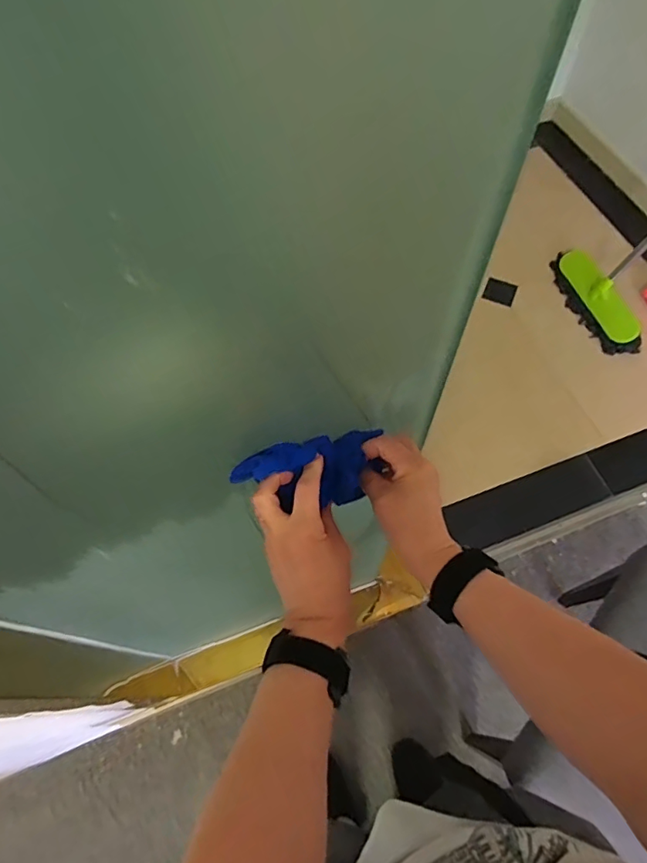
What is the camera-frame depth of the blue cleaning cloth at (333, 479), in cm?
43.6
